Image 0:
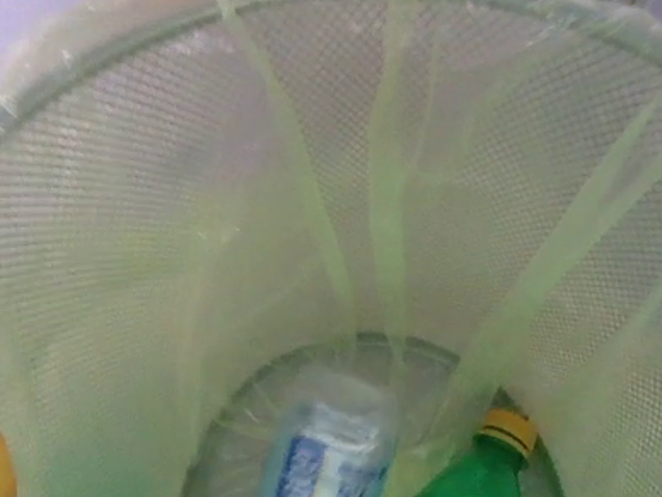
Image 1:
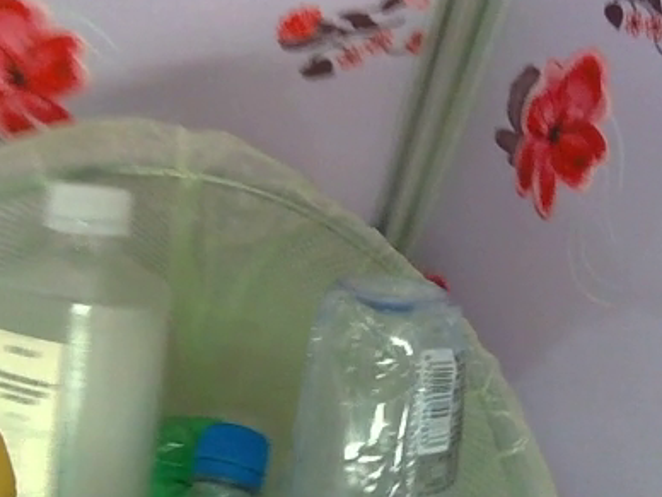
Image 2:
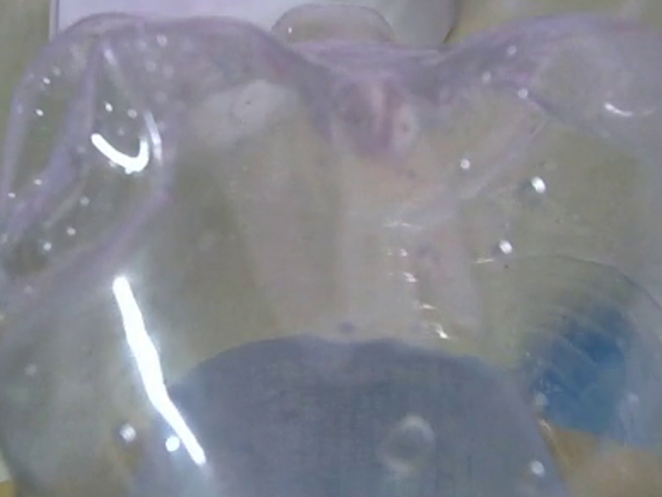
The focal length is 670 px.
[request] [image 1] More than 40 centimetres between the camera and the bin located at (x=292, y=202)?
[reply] No.
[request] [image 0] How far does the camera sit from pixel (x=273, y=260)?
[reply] From the look of it, pixel (x=273, y=260) is 31.1 centimetres from the camera.
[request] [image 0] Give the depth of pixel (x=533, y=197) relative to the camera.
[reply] The depth of pixel (x=533, y=197) is 24.9 centimetres.
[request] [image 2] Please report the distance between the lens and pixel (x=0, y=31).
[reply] From the lens, pixel (x=0, y=31) is about 53.9 centimetres away.
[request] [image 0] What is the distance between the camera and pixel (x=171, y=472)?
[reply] From where the picture was taken, pixel (x=171, y=472) is about 35.9 centimetres away.
